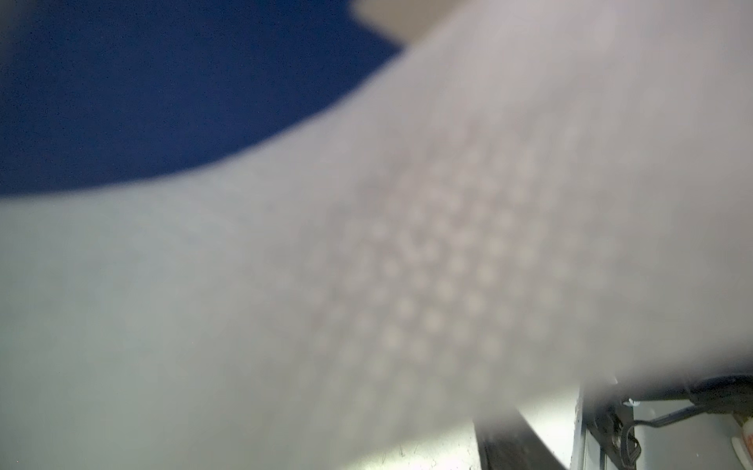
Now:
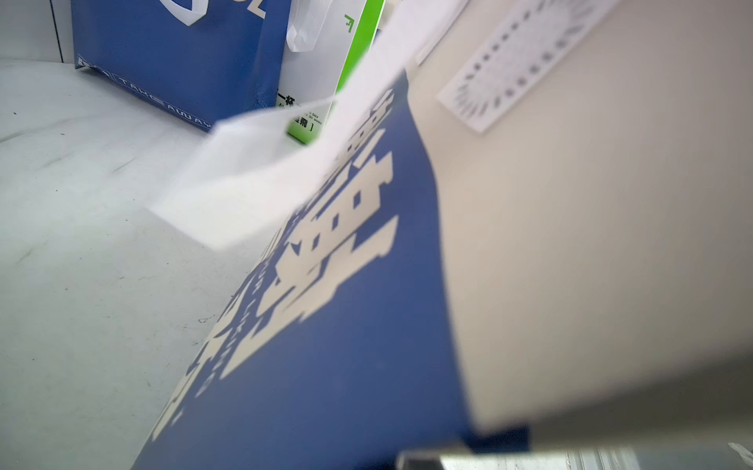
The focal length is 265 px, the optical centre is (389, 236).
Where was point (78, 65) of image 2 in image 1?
out of view
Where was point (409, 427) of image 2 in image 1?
moved
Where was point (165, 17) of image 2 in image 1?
out of view
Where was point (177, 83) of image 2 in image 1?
out of view
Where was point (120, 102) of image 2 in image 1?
out of view
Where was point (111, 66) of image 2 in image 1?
out of view
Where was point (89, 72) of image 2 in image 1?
out of view
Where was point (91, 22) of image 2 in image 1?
out of view
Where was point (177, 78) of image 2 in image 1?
out of view
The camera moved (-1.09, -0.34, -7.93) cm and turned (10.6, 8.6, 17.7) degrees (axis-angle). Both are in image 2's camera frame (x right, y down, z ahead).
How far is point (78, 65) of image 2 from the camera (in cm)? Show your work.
In image 1: out of view, so can't triangulate
Depth by eye ≈ 31.7 cm
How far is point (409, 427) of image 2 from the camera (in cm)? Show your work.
In image 1: it moved, so can't triangulate
Depth by eye ≈ 4.2 cm
